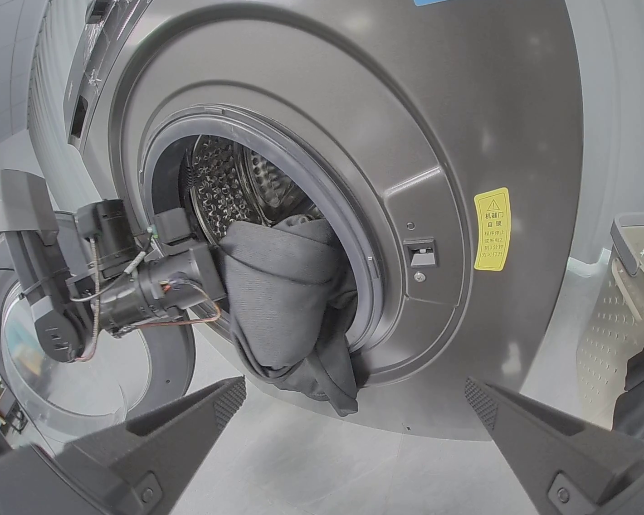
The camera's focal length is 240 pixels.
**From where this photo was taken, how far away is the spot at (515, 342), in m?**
0.152 metres.

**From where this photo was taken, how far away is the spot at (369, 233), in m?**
0.161 metres.

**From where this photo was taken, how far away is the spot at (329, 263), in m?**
0.201 metres.

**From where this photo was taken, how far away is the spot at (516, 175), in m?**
0.092 metres.

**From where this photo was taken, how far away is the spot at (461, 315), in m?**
0.163 metres.

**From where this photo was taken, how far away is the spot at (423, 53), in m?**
0.080 metres.

